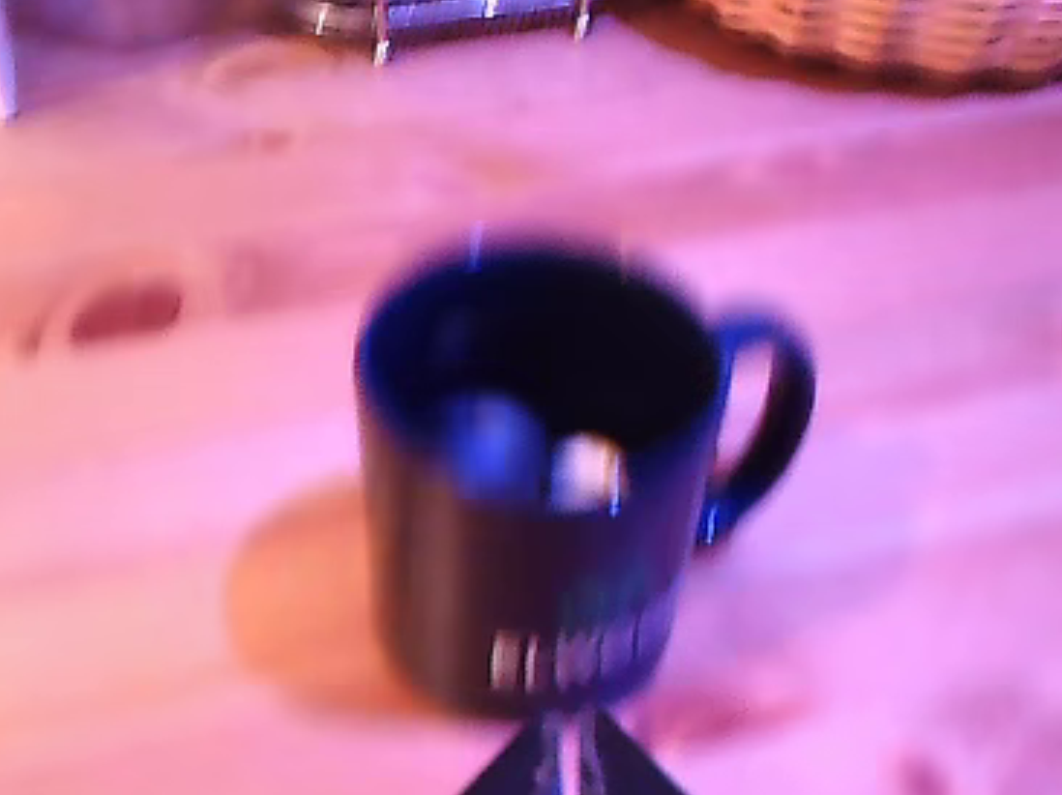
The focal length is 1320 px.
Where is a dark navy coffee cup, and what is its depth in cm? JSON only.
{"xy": [520, 604], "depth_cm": 28.5}
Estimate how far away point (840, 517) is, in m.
0.379
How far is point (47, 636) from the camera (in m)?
0.340
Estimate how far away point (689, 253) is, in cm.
45.6
